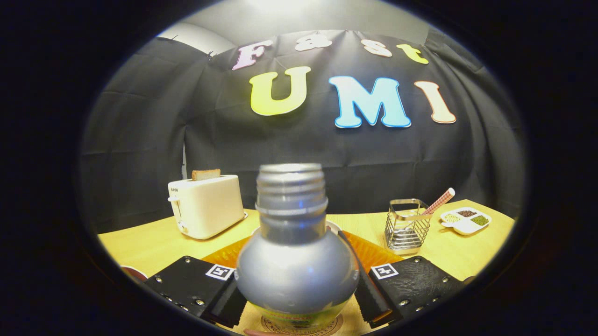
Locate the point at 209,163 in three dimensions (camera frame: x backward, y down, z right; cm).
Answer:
(-68.8, -6.6, -48.3)

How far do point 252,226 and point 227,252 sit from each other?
1.108 feet

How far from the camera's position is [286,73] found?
57.5 cm

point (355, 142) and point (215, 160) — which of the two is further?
point (215, 160)

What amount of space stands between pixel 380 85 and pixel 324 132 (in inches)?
14.39

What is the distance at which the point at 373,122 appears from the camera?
0.51 m

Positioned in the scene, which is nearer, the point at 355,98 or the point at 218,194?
the point at 218,194

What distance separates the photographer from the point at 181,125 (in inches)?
26.10

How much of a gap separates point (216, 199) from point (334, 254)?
36.0 centimetres

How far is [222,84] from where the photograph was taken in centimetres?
65.1

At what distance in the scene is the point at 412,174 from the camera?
1.582 feet

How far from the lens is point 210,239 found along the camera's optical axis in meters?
0.30

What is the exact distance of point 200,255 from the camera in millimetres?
225

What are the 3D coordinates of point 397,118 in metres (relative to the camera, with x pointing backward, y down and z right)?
(-0.486, -0.253, 0.379)

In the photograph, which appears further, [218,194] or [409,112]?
[409,112]

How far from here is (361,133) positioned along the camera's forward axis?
20.63 inches

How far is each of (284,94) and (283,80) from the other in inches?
4.12
